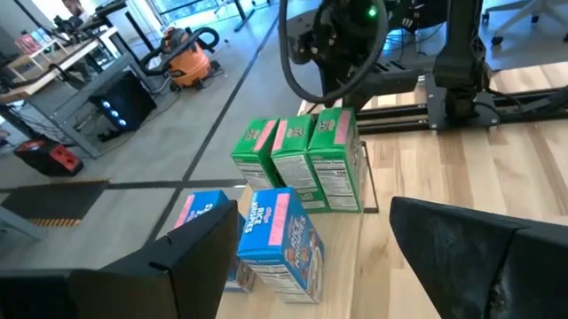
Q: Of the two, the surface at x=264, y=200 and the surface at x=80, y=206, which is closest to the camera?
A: the surface at x=264, y=200
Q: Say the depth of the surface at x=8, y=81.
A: about 257 cm
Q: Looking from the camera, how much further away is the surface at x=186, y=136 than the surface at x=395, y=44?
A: about 47 cm
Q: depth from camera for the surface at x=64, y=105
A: about 281 cm
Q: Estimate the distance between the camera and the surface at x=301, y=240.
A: about 29 cm
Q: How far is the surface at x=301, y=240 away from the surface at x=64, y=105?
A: about 342 cm
